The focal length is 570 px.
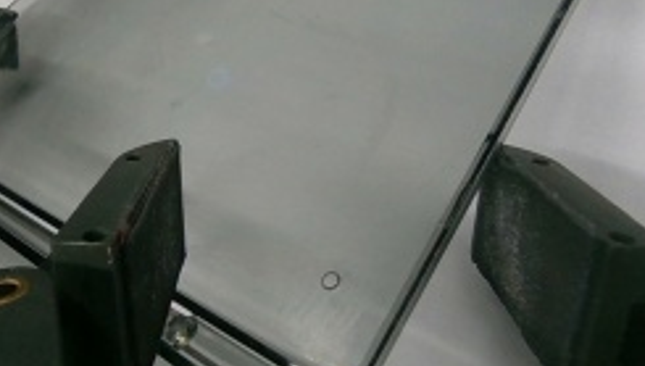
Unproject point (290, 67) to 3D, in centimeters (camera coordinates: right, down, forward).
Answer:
(-0.9, -3.3, 16.0)

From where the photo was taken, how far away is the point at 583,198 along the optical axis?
0.077 metres

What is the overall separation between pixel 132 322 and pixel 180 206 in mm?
31

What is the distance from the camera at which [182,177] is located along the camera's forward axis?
6.47 inches

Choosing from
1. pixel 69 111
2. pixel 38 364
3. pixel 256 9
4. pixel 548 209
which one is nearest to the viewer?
pixel 38 364

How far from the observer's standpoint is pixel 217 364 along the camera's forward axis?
0.085m

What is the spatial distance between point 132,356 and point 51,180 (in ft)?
0.463

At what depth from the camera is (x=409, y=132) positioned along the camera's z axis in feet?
0.448

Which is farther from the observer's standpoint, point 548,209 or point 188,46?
point 188,46

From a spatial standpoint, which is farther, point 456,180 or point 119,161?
point 456,180

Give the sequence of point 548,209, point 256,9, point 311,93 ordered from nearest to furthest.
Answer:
point 548,209, point 311,93, point 256,9

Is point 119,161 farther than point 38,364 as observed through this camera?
Yes

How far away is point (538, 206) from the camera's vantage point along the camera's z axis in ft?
0.263

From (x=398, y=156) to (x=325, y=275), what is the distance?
3.2 cm

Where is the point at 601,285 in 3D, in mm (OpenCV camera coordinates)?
(32, 12, 69)

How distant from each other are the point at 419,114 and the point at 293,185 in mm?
36

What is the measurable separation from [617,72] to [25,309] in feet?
0.379

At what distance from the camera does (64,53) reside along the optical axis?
0.216 meters

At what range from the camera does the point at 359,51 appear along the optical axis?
0.496ft

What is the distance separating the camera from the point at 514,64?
0.428 feet

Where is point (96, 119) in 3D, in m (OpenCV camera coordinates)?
(-0.078, -0.022, 0.192)

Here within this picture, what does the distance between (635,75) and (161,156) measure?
9.4 cm

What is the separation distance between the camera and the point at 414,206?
0.425ft
